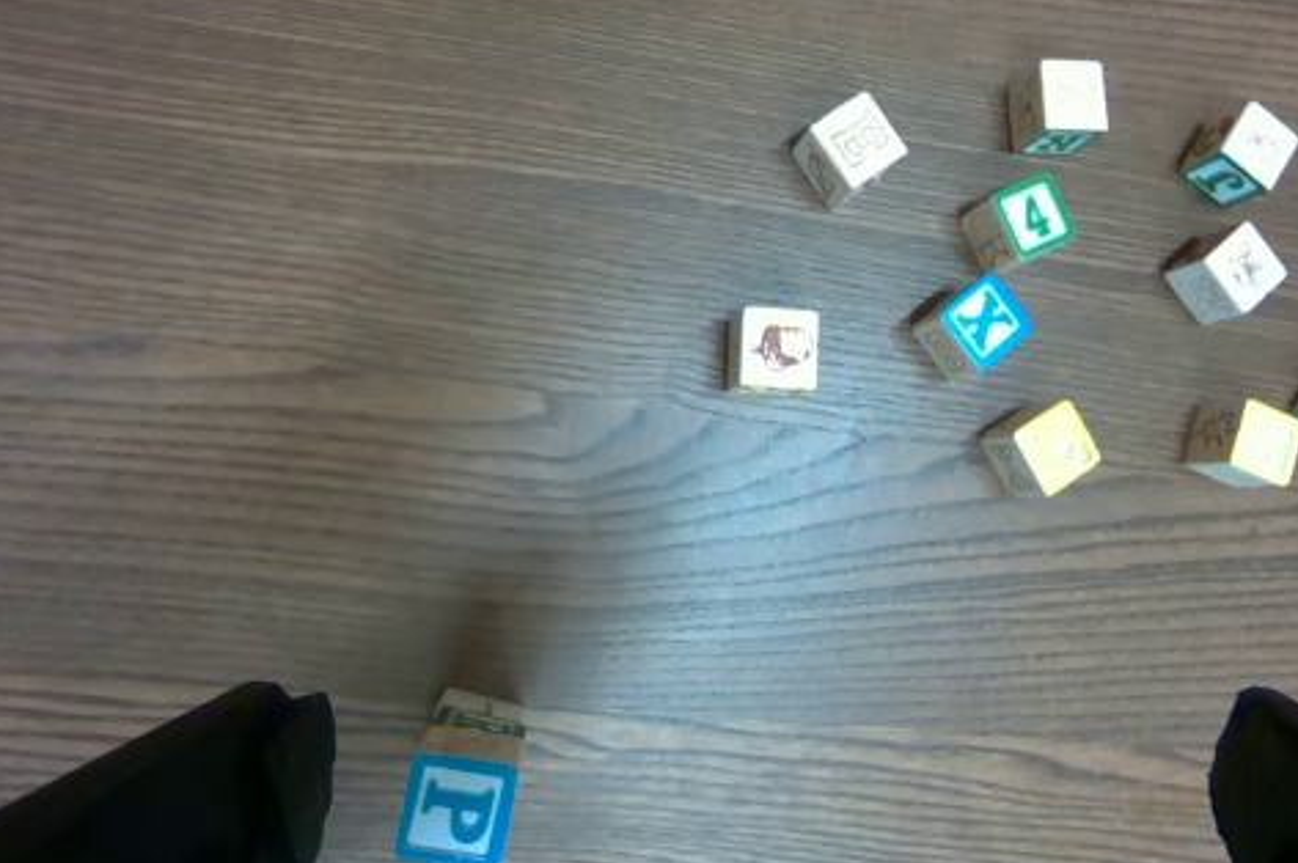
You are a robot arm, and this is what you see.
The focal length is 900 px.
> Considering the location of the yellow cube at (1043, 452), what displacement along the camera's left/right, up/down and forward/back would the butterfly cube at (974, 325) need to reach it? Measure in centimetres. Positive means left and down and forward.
[-2.8, 5.1, 0.1]
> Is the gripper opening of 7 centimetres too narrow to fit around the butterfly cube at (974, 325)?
no
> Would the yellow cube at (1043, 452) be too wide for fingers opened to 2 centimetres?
yes
